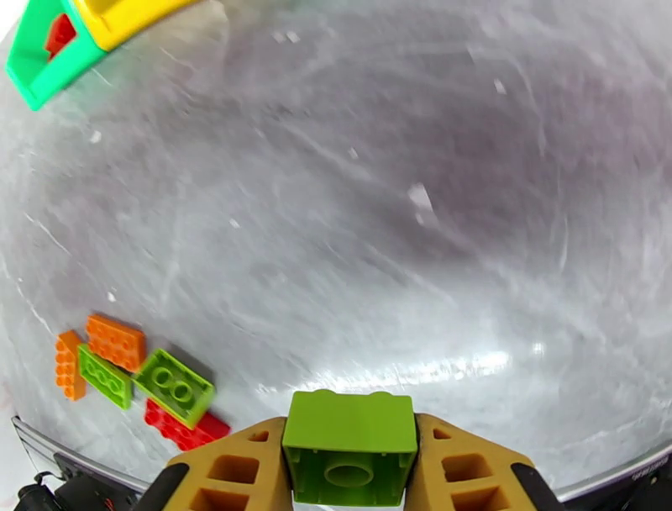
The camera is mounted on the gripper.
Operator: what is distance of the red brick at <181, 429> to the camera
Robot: Somewhere near 19.8 cm.
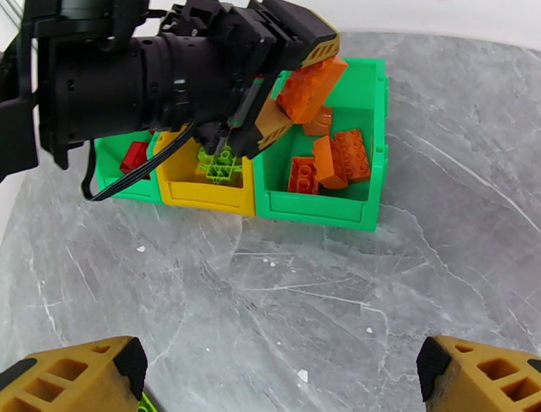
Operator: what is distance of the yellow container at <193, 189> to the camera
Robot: Somewhere near 35.4 cm.
